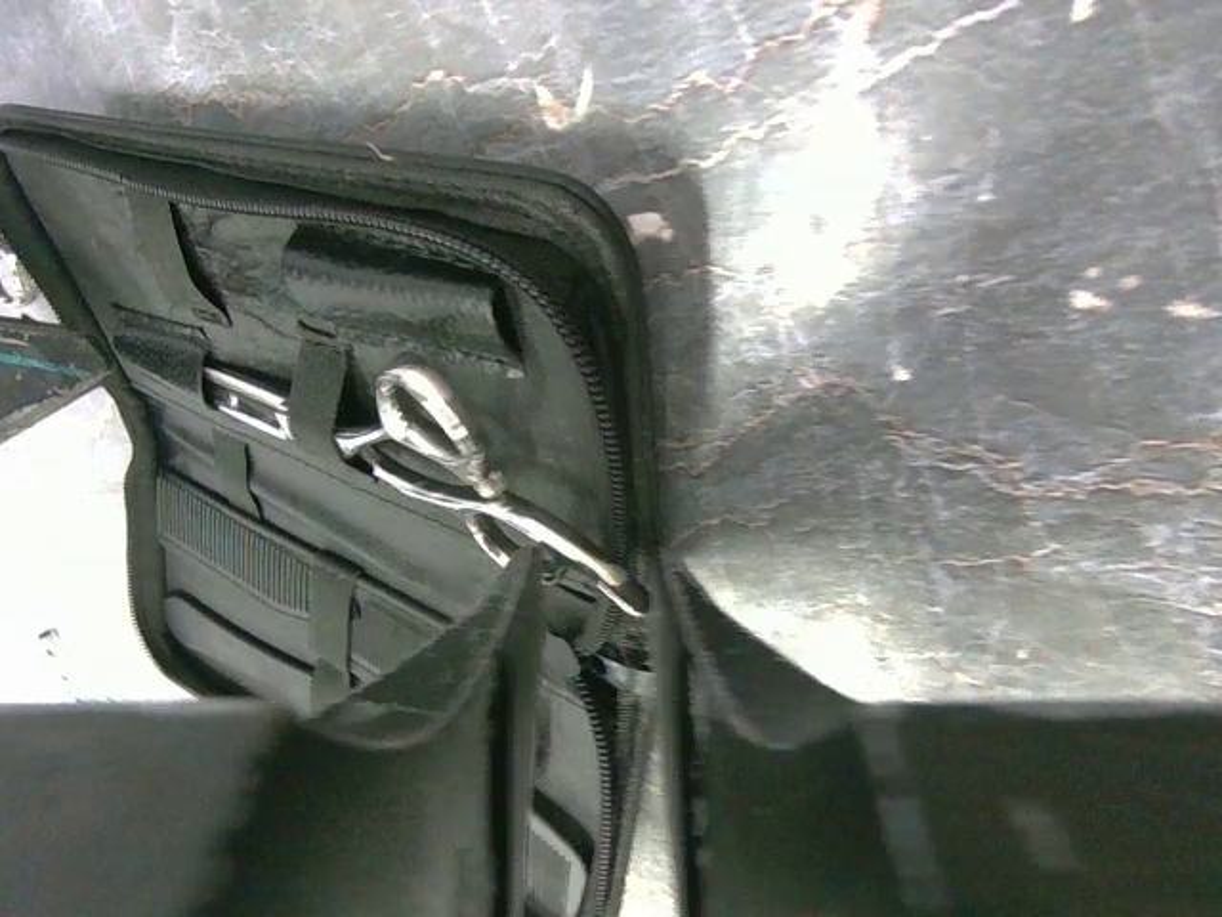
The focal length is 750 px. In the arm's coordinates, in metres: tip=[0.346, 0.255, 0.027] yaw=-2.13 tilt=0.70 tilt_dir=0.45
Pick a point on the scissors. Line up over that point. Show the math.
Scissors: at (422, 419)
Where the gripper would land: (597, 564)
Error right in the image ≈ -0.043 m
Error up in the image ≈ 0.021 m
Image right, in the arm's axes = (cos(yaw), sin(yaw)) = (cos(-2.13), sin(-2.13)) = (-0.531, -0.848)
Image up, in the arm's axes = (-sin(yaw), cos(yaw)) = (0.848, -0.531)
Move = error right * image right + error up * image up = -0.043 * (-0.531, -0.848) + 0.021 * (0.848, -0.531) = (0.041, 0.025) m
Target = tip + move = (0.346, 0.255) + (0.041, 0.025) = (0.387, 0.280) m
Length of the move = sqrt(0.041^2 + 0.025^2) = 0.048 m
Already lined up (within 0.02 m)? 0.048 >= 0.02, so no
